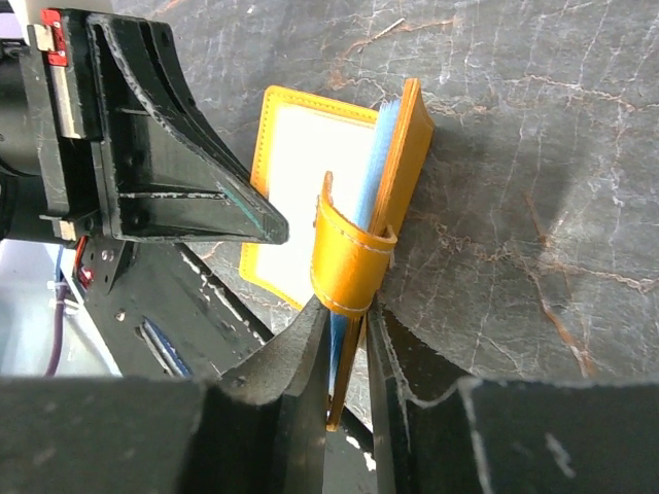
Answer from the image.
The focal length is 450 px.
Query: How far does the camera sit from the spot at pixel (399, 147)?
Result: Around 12.8cm
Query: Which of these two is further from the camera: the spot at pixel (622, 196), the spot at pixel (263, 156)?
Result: The spot at pixel (263, 156)
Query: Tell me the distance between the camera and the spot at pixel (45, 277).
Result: Around 50.0cm
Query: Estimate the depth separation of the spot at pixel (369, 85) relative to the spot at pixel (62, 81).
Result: Around 2.9cm
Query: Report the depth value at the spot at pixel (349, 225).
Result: Around 11.3cm
